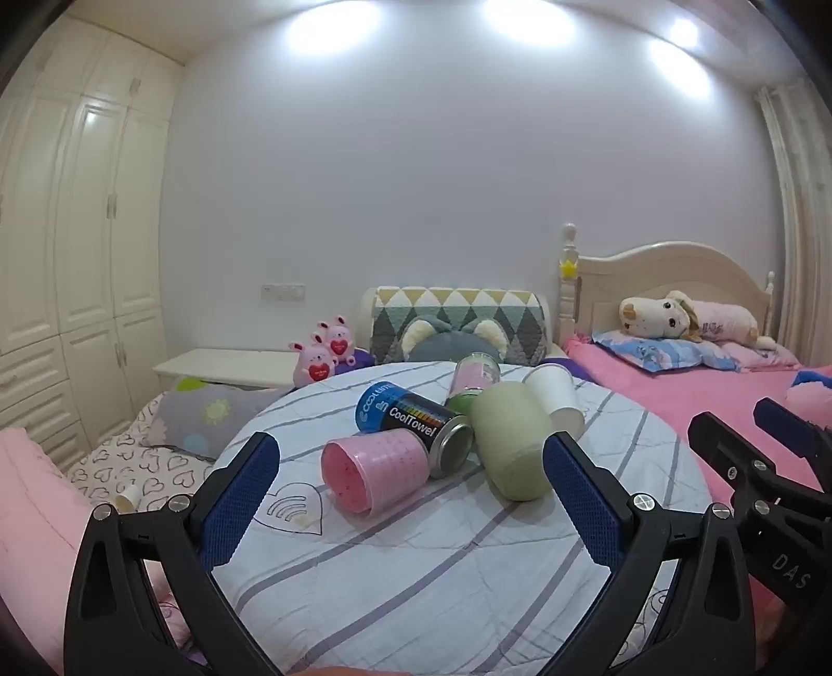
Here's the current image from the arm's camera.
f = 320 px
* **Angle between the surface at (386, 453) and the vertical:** 59°
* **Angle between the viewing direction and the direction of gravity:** 76°
